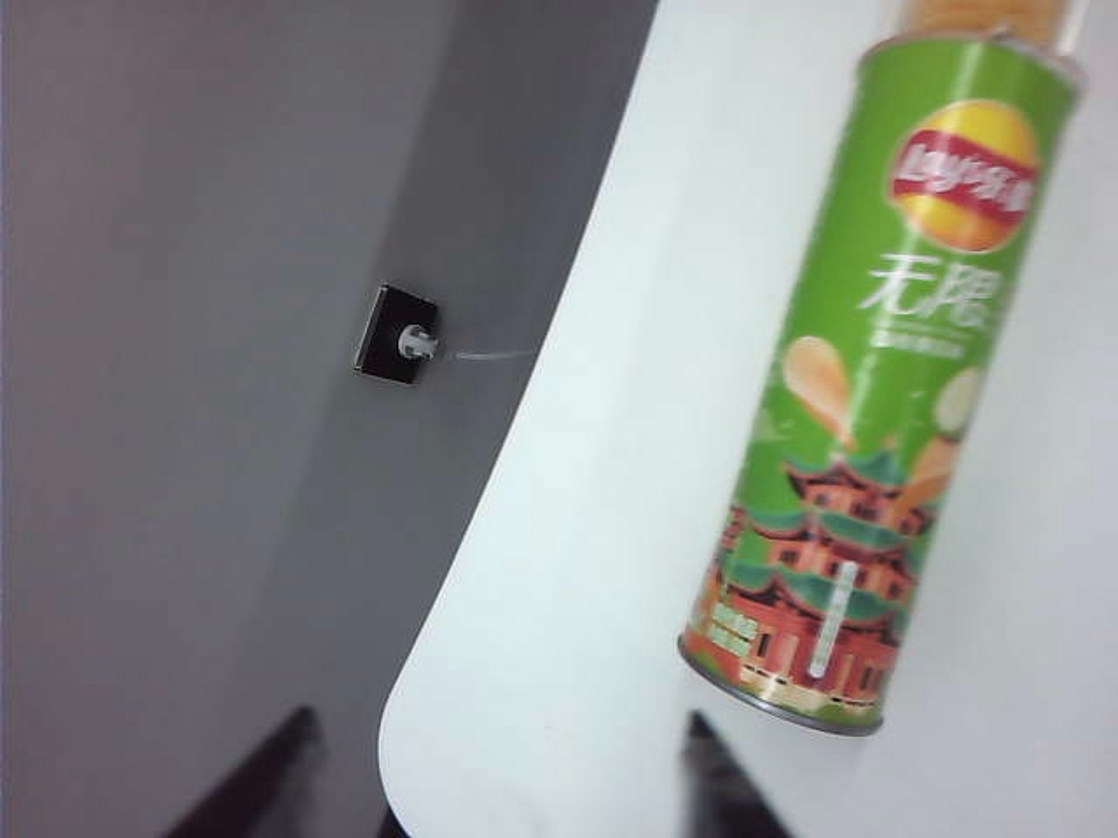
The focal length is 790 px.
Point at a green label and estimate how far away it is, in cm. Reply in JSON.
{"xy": [902, 295], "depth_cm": 23.4}
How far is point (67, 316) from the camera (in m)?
0.51
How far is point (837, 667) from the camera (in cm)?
23.5
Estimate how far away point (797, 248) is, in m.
0.32
